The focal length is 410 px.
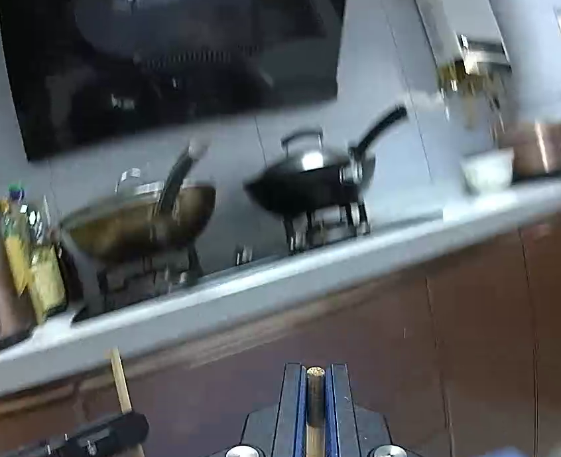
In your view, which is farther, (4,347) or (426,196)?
(426,196)

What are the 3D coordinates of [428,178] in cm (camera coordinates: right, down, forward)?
(51.9, -18.4, 137.5)

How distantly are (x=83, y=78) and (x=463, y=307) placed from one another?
959 mm

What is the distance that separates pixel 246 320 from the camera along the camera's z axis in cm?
54.0

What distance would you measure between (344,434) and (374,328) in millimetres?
554

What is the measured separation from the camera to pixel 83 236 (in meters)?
0.693

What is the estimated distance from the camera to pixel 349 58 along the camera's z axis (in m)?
1.296

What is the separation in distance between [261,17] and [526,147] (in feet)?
3.229

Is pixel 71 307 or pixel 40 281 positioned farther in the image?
pixel 71 307

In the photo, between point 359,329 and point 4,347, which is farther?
point 359,329

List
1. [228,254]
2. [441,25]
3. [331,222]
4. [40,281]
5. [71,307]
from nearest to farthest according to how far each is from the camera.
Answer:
[40,281]
[71,307]
[331,222]
[228,254]
[441,25]

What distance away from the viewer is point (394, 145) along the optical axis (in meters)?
1.335

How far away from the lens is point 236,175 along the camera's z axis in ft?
3.746

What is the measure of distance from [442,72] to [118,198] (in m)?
1.268

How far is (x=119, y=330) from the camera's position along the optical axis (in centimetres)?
47.6

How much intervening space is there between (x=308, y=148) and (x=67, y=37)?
2.078 feet

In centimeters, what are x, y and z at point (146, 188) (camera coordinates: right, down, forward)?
(-22.6, -6.9, 66.3)

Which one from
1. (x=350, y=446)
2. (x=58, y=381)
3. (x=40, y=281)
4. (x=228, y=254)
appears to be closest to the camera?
(x=350, y=446)

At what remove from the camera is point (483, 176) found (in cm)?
124.5

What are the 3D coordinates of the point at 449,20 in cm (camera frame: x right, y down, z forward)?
(60.0, -78.8, 128.3)

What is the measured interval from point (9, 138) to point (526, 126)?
5.340ft

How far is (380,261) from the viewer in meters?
0.611

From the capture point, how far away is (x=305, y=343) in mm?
568
